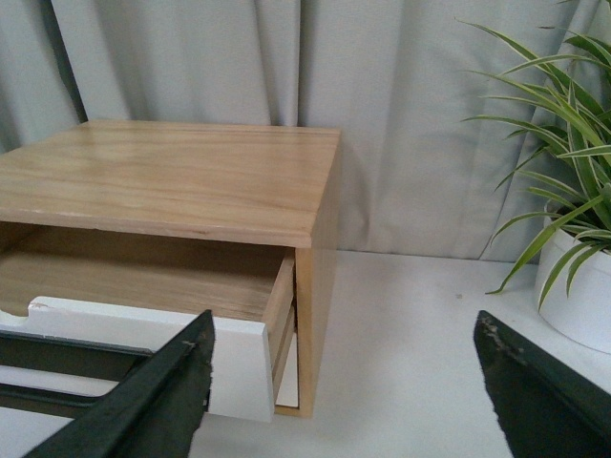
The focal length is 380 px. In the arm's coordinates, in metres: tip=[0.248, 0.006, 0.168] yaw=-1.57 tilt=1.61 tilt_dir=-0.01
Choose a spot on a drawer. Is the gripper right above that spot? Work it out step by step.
Drawer: at (236, 369)
Where the gripper would land: below the picture
Error right in the picture ≈ -0.049 m
Error up in the picture ≈ 0.078 m
Picture right, in the arm's axes = (cos(yaw), sin(yaw)) = (cos(-1.57), sin(-1.57)) = (0.001, -1.000)
Picture up, in the arm's axes = (-sin(yaw), cos(yaw)) = (1.000, 0.001)
Move = error right · picture right + error up · picture up = -0.049 · (0.001, -1.000) + 0.078 · (1.000, 0.001) = (0.078, 0.049) m
Goal = tip + move = (0.248, 0.006) + (0.078, 0.049) = (0.326, 0.055) m
Length of the move = √(0.078² + 0.049²) = 0.092 m
Lined up (within 0.02 m)? 0.092 ≥ 0.02, so no
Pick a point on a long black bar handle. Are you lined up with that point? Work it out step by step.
Long black bar handle: at (68, 358)
Where the gripper would land: below the picture
Error right in the picture ≈ -0.155 m
Error up in the picture ≈ 0.091 m
Picture right, in the arm's axes = (cos(yaw), sin(yaw)) = (cos(-1.57), sin(-1.57)) = (0.001, -1.000)
Picture up, in the arm's axes = (-sin(yaw), cos(yaw)) = (1.000, 0.001)
Move = error right · picture right + error up · picture up = -0.155 · (0.001, -1.000) + 0.091 · (1.000, 0.001) = (0.091, 0.155) m
Goal = tip + move = (0.248, 0.006) + (0.091, 0.155) = (0.339, 0.161) m
Length of the move = √(0.091² + 0.155²) = 0.180 m
Lined up (within 0.02 m)? 0.180 ≥ 0.02, so no
